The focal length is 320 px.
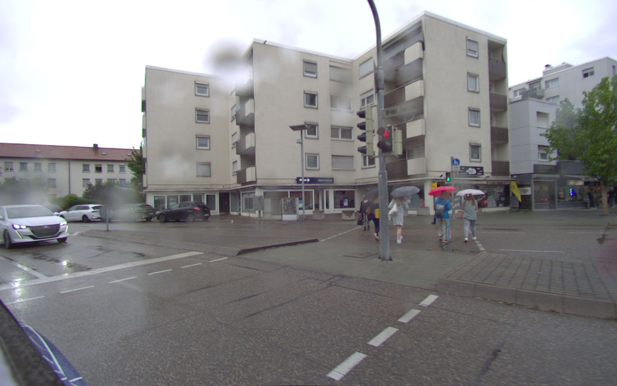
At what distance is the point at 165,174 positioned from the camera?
31.8 m

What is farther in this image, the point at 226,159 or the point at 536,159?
the point at 226,159

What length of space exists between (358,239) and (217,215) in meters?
25.0

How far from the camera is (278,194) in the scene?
32.4 meters

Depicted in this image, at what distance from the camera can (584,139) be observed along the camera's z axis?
20837 millimetres

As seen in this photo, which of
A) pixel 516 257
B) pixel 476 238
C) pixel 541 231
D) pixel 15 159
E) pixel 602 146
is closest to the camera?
pixel 516 257

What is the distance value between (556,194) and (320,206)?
20632 mm

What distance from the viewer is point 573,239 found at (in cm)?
1014

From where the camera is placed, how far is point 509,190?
27.4 m

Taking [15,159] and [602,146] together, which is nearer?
[602,146]

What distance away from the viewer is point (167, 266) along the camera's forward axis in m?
31.5

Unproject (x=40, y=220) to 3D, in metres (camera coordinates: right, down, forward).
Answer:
(-9.33, 0.99, 11.39)

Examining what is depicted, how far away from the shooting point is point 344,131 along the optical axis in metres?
32.7

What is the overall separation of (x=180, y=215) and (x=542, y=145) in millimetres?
30054

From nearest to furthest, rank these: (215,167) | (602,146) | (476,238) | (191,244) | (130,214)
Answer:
1. (191,244)
2. (476,238)
3. (602,146)
4. (130,214)
5. (215,167)

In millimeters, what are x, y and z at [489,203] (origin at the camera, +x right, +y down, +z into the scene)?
(15157, 936, 26095)

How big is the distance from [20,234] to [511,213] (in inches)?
1141

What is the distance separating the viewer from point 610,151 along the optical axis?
803 inches

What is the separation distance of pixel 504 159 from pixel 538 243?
21618mm

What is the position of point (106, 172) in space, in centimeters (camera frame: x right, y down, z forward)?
(-3660, -343, 5954)

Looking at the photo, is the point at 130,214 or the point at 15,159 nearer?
the point at 130,214

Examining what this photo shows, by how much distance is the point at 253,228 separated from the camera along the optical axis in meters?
17.9

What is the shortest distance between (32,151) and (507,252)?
72.1 m
